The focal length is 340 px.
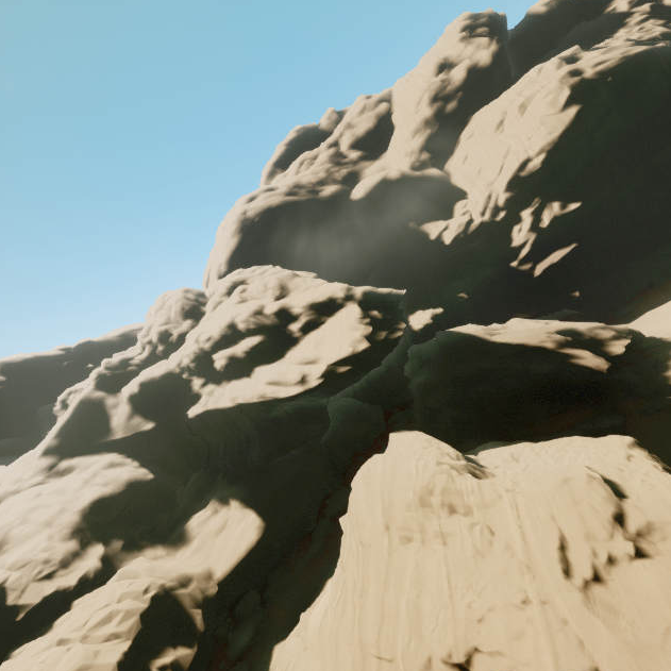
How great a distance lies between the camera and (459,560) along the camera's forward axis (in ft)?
39.0

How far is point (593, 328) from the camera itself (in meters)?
32.0

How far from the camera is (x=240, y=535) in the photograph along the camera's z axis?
24.6 metres

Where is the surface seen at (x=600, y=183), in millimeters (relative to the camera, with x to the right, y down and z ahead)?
(40182, -23037, 51552)

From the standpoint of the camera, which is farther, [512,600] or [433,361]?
[433,361]

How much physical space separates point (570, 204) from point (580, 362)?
38.3 meters

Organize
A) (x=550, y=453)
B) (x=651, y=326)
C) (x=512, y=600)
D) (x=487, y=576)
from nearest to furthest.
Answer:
(x=512, y=600) → (x=487, y=576) → (x=550, y=453) → (x=651, y=326)

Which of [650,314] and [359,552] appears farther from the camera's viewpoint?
[650,314]

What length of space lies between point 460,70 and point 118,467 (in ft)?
297

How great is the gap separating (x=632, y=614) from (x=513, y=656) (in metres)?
3.47

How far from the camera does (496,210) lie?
5986cm

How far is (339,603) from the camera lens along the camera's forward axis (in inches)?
630

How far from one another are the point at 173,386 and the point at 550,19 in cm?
10719

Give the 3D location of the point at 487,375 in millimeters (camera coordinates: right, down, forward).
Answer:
(13971, 3731, 31162)

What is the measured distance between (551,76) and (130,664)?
81816mm

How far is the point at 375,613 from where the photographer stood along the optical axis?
39.6ft

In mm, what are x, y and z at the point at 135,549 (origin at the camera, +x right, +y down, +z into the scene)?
(-14049, 15041, 23911)

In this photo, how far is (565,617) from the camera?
943 centimetres

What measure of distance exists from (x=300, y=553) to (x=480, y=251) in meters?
58.5

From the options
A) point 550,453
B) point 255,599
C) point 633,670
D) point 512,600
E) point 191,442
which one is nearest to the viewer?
point 633,670

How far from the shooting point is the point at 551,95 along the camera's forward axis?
5300cm

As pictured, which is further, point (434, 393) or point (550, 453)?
point (434, 393)

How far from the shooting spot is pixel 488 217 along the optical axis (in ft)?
199
